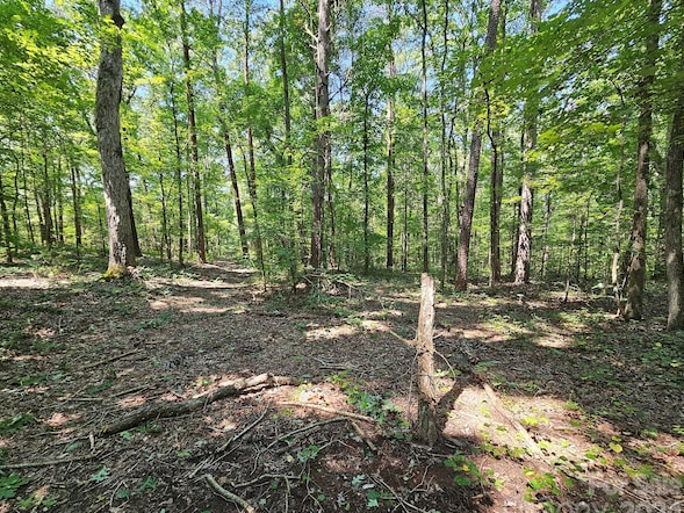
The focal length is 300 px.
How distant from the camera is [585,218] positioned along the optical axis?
37.8ft

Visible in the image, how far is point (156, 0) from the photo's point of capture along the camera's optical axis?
1057 centimetres

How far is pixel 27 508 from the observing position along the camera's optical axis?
7.59ft

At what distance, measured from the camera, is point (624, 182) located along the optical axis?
8519 millimetres

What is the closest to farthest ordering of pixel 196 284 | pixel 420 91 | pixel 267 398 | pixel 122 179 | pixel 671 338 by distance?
pixel 267 398 < pixel 671 338 < pixel 122 179 < pixel 196 284 < pixel 420 91

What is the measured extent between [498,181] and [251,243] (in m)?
11.7

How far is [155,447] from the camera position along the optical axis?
2974 millimetres

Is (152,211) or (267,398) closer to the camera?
(267,398)

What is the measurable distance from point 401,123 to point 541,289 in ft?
35.7

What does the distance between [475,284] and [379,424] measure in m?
12.3

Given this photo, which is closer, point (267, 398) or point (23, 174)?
point (267, 398)

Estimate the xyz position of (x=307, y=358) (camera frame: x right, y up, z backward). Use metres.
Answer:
(-0.62, -1.78, -5.13)

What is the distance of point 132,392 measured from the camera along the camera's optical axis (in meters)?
3.88

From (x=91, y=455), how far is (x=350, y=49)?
1693 cm

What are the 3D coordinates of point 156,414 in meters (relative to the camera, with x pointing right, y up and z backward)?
(-2.19, -1.86, -3.39)

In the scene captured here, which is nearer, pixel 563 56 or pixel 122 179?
pixel 563 56

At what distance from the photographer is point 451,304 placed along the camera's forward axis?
31.4ft

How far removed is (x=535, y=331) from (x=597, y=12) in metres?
5.98

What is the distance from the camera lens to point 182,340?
563cm

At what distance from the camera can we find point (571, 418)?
365 cm

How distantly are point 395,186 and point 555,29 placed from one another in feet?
49.7

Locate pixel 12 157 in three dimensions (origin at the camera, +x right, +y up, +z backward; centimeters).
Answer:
(-1198, 359, -1062)

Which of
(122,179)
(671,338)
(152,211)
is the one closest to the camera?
(671,338)
